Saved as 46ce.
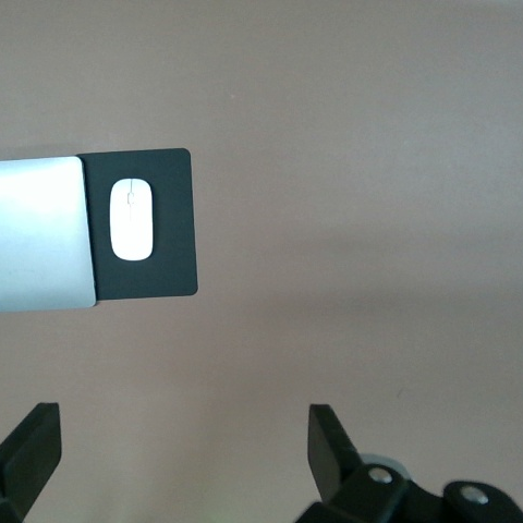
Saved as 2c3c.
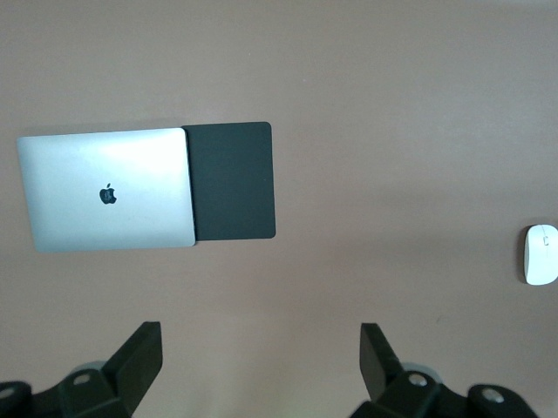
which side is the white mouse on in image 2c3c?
Right
